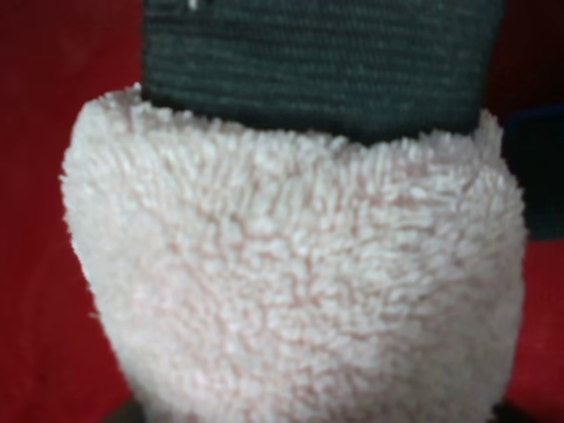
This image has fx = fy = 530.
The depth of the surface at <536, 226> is 20.4 centimetres.
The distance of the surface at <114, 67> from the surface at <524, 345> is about 20.8 centimetres.
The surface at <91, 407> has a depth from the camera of 26.6 centimetres.
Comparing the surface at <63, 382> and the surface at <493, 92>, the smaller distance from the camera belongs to the surface at <493, 92>.
